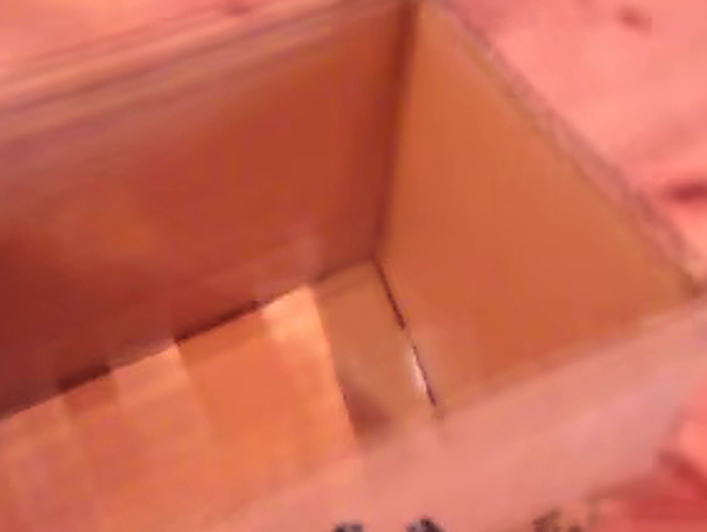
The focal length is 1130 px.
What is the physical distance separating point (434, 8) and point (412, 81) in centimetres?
3.2

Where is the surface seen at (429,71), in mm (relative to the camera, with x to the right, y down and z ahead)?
(22, -55, 325)

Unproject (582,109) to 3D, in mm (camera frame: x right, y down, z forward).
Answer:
(96, -65, 477)

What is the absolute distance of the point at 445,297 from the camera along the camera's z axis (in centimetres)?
36.6

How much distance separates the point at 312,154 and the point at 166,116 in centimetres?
5.7

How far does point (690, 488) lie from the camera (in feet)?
1.227

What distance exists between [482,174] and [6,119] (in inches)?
5.04

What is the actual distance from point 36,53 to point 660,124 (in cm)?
26.3

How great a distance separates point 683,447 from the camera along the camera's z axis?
0.383 meters

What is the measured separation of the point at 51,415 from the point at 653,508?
7.89 inches

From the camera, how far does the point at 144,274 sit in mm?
355

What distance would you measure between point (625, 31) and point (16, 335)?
303mm

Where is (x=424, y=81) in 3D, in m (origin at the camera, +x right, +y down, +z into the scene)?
(0.021, -0.053, 0.329)

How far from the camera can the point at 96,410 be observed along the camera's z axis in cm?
37.5

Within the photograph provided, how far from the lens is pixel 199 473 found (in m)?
0.364

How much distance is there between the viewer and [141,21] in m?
0.496

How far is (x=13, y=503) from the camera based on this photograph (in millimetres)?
355

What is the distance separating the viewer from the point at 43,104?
0.284 m
